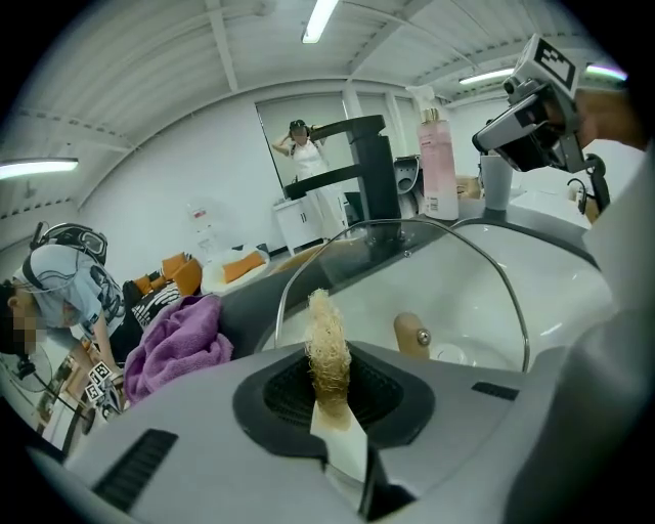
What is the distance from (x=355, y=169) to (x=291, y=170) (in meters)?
2.686

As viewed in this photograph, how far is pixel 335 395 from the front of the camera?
85 mm

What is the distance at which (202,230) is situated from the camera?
186.3 cm

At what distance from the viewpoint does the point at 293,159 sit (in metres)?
1.606

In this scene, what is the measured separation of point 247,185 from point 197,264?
5.232 feet

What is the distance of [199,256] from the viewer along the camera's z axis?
2.221 meters

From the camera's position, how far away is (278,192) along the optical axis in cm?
235.5

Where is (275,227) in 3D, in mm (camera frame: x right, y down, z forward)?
(-867, -621, 2531)

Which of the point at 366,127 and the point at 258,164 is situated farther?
the point at 258,164

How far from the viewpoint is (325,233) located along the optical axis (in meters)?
2.144

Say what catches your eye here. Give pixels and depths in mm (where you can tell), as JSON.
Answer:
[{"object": "lid", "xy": [451, 287]}, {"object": "tan loofah scrubber", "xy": [329, 353]}, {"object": "purple cloth", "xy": [179, 342]}, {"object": "black faucet", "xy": [367, 168], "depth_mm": 175}]

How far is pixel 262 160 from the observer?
2.071m

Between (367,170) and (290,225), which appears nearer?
(367,170)

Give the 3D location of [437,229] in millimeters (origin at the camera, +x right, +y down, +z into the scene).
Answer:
(200, -62, 239)

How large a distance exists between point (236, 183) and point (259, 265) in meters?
1.403

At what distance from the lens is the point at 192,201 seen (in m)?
1.712

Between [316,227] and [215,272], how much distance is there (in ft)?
4.973

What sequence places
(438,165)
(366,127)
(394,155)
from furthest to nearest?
(394,155) > (438,165) > (366,127)
